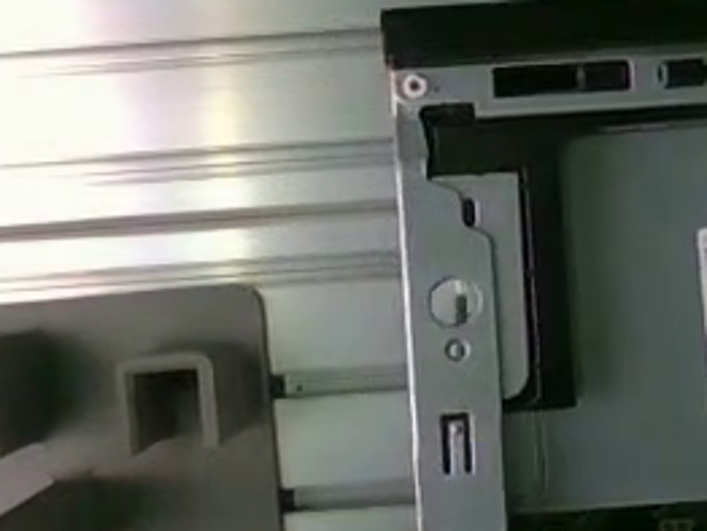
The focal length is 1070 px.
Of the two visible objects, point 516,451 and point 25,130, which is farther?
point 25,130

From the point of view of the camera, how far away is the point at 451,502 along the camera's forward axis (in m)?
0.202

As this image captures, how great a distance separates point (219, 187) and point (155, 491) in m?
0.106

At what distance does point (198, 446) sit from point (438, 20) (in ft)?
0.705

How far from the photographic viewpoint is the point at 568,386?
205 mm

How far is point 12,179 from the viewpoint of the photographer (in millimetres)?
384

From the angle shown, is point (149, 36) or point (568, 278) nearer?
point (568, 278)

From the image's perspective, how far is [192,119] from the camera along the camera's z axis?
378mm

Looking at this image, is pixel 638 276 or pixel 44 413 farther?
pixel 44 413

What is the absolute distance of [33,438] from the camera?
1.213 ft

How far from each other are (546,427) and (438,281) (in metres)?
0.039

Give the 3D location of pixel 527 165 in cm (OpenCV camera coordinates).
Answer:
(3.4, -1.9, 20.3)

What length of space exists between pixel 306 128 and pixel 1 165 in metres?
0.107

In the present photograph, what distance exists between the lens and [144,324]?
0.376m

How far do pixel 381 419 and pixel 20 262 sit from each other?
0.137m

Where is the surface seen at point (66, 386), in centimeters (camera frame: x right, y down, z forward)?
(-9.7, 4.1, 37.8)

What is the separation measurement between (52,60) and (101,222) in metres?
0.059

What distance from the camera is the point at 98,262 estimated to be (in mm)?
382

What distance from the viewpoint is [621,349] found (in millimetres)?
213

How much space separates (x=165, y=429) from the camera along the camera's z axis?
35.9cm

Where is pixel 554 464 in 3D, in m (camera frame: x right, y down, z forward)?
(0.041, 0.040, 0.214)
